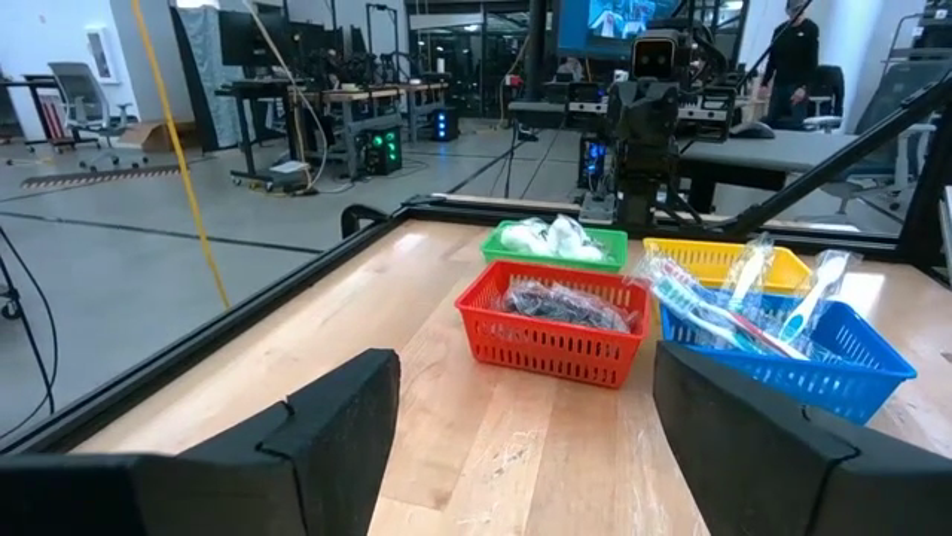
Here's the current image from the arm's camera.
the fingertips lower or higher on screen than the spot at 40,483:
higher
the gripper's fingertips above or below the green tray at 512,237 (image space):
below
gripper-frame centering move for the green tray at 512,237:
2.4 centimetres right, 9.0 centimetres down
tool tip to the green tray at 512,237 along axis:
41.7 centimetres
